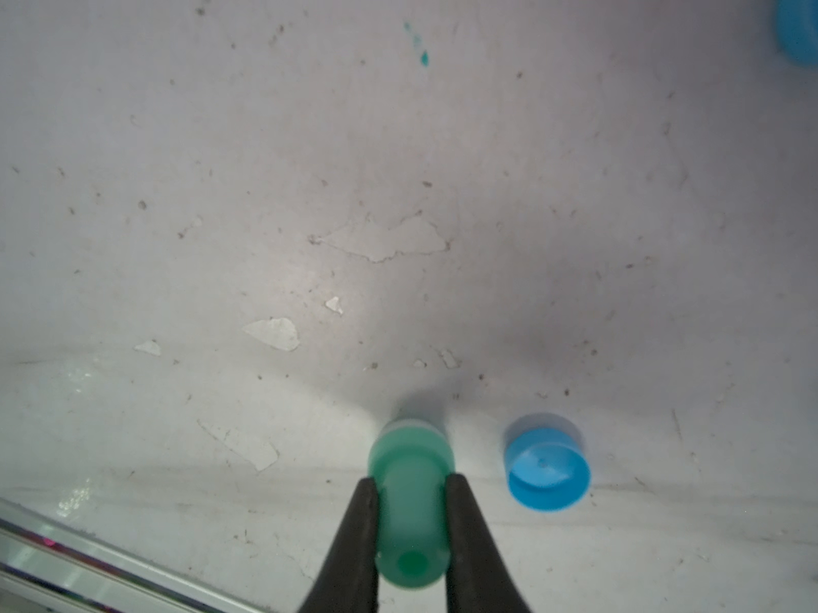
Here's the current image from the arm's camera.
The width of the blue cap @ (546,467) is 3 cm.
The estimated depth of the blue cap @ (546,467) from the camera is 11 cm.
